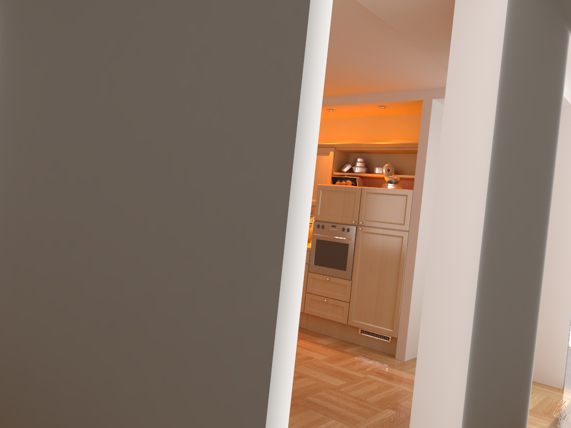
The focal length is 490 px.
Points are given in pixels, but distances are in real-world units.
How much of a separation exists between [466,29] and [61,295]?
7.30 feet

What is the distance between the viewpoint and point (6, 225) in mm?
2539

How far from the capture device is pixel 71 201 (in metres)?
2.11

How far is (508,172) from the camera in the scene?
2482 mm

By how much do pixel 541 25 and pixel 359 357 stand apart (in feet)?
10.9

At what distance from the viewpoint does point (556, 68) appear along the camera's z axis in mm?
3029

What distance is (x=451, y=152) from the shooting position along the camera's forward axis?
2386 mm

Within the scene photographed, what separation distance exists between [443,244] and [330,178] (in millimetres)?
3579

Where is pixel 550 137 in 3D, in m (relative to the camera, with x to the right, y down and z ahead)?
(1.65, -0.47, 3.07)

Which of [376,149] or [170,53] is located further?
[376,149]

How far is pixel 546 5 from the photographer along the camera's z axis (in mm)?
2744

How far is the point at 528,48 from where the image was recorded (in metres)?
2.56

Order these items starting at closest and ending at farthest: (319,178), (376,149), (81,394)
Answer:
(81,394) → (376,149) → (319,178)

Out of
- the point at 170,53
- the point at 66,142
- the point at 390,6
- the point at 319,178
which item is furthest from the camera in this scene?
the point at 319,178

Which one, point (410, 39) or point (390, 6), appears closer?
point (390, 6)

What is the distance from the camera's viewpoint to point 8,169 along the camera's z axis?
2.57 metres

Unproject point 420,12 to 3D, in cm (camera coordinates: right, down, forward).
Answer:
(79, -118, 290)

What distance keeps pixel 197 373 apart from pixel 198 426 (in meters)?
0.16

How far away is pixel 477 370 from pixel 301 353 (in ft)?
8.57

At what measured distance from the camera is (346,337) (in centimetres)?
543

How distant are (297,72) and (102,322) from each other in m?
1.22

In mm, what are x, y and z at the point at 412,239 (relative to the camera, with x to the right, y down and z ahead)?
(1262, 257, 4899)

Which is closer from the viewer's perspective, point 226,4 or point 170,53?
point 226,4
